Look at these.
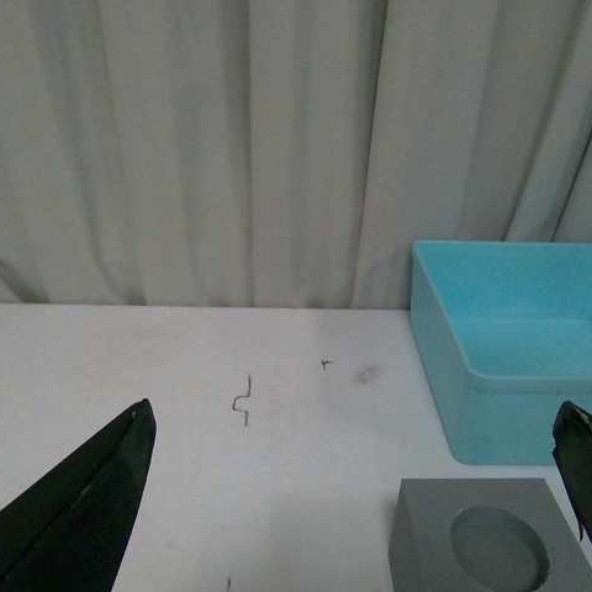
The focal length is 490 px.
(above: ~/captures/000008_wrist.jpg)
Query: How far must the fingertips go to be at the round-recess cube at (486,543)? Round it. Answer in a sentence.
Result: From the end effector fingertips to the round-recess cube at (486,543) it is 9 inches.
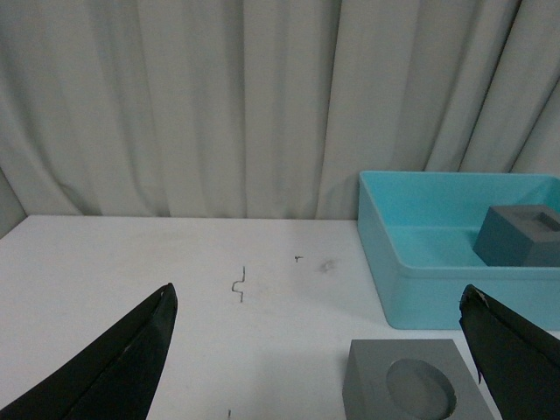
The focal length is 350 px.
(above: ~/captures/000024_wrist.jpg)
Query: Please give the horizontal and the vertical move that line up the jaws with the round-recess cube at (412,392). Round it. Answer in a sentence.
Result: You point straight at the round-recess cube at (412,392) after moving 4 inches right and 7 inches down.
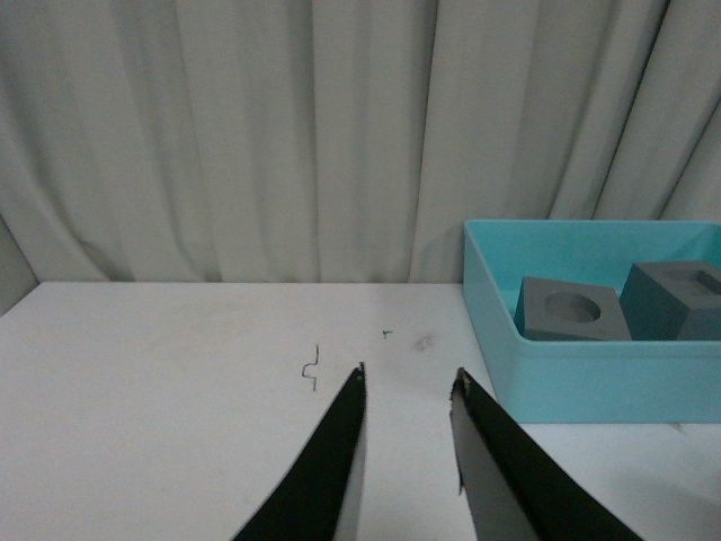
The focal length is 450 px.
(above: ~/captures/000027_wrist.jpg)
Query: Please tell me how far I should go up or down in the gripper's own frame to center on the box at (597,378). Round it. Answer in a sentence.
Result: Relative to where the jaws point in the wrist view, the box at (597,378) is 7 inches down.
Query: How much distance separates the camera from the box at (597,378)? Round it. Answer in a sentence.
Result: The distance between the lens and the box at (597,378) is 15 inches.
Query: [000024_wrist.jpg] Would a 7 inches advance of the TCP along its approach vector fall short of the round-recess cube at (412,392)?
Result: No.
